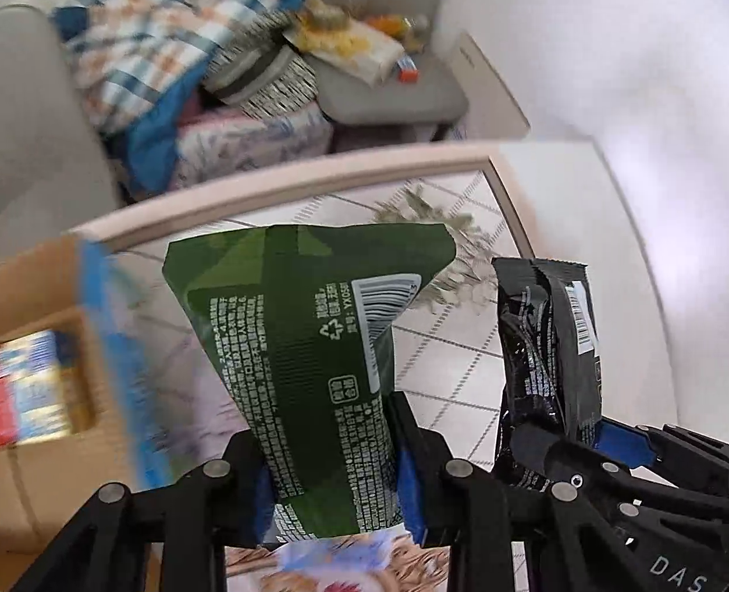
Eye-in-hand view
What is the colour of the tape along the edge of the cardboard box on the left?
Blue

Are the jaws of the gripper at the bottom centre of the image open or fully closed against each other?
Open, with the jaws apart

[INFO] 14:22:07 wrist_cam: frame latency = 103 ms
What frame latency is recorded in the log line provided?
103 ms

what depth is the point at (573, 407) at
The camera is 144 mm from the point at (573, 407).

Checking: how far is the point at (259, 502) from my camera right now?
Roughly 70 mm from the viewpoint.

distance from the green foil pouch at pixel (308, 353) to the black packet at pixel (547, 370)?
Around 119 mm.

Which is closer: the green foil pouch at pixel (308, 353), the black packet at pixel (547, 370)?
The green foil pouch is in front.

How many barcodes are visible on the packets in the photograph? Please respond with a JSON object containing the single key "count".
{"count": 2}

